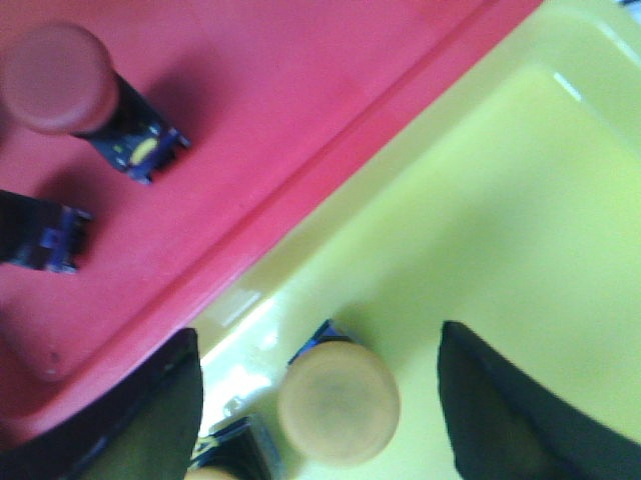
Q: What left-right and up-down translation of the end effector aligns it with the yellow button, leaving depth alone? Round it.
A: Right: 0 cm / down: 3 cm.
Q: Say how far the tool tip is from the yellow tray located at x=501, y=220. Round it.
A: 14 cm.
